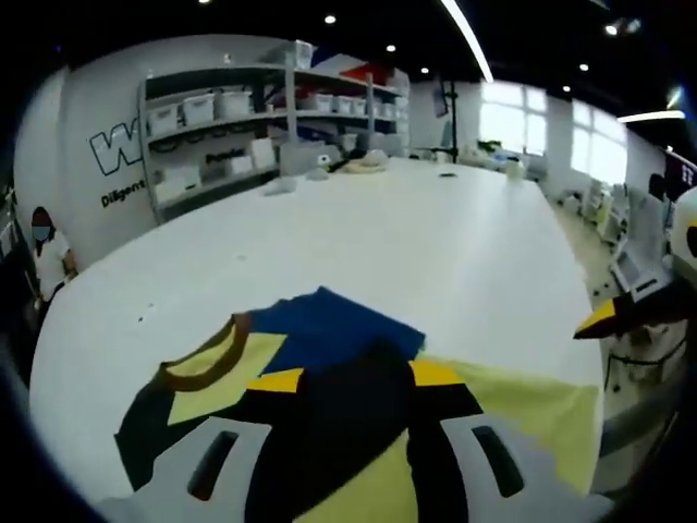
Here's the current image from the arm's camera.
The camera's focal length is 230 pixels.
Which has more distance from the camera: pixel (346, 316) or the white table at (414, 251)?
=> the white table at (414, 251)
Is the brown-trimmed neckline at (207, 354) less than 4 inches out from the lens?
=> no
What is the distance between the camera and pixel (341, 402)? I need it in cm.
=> approx. 16.1 centimeters
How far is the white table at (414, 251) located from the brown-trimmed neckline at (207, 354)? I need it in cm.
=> approx. 34.9 centimeters
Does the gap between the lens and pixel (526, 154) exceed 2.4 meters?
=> yes
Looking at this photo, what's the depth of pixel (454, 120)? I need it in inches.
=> approx. 61.9 inches
